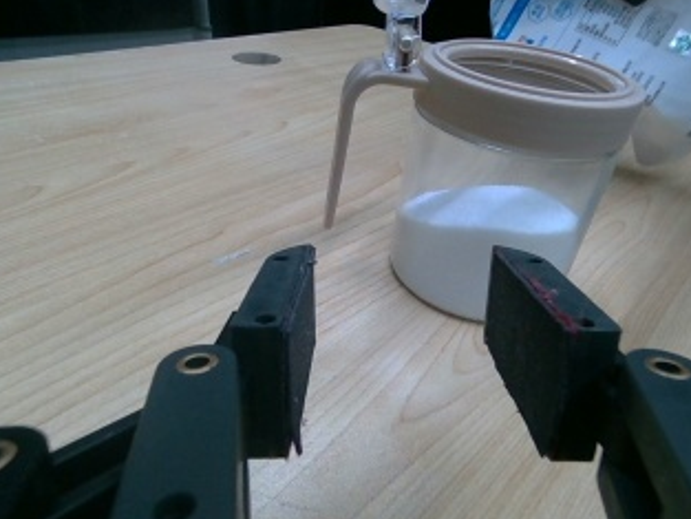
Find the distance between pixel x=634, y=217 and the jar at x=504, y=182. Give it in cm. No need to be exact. Pixel x=634, y=217 and the jar at x=504, y=182 are 17 cm apart.
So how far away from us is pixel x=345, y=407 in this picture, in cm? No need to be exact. The depth of pixel x=345, y=407 is 16 cm.
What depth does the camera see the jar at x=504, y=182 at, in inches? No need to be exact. From the lens, the jar at x=504, y=182 is about 6 in away.
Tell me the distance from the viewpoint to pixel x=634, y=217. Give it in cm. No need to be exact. Pixel x=634, y=217 sits 28 cm from the camera.
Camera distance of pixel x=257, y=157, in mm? The z-distance from the camera to pixel x=257, y=157 is 303 mm.
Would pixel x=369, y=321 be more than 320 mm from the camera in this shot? no
